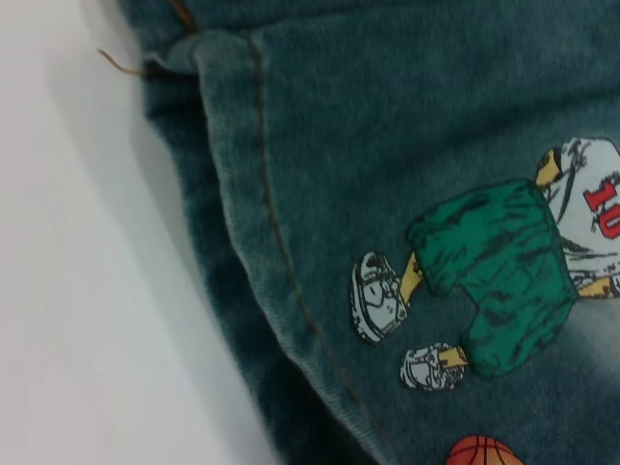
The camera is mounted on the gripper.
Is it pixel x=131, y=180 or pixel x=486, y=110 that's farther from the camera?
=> Pixel x=486, y=110.
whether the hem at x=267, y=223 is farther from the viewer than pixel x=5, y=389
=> Yes.
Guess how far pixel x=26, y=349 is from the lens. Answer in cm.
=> About 13.9 cm.
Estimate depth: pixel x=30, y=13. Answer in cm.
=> About 14.5 cm.
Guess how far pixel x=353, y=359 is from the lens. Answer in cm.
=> About 17.5 cm.
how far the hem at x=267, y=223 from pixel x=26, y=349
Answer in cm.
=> About 6.2 cm.
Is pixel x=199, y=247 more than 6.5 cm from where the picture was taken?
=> Yes.
